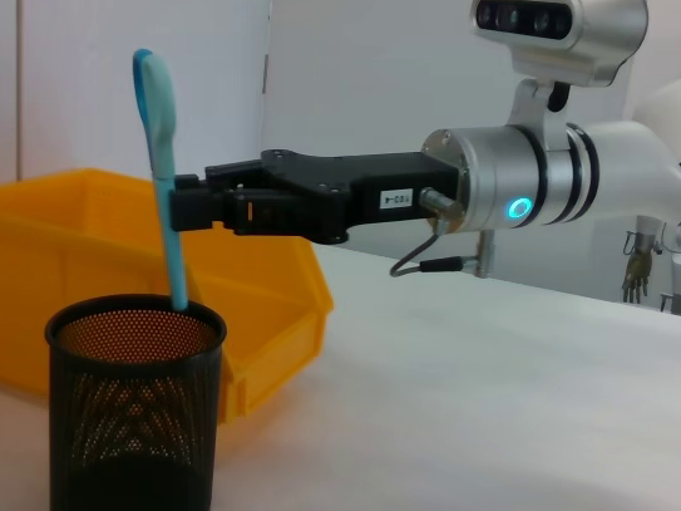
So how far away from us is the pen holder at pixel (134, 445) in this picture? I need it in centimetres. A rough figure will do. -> 34 centimetres
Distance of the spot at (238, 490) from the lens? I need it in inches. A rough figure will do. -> 17 inches
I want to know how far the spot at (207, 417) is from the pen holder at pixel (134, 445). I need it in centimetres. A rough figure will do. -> 4 centimetres
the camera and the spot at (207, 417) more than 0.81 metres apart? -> no
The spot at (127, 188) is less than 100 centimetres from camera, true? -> yes
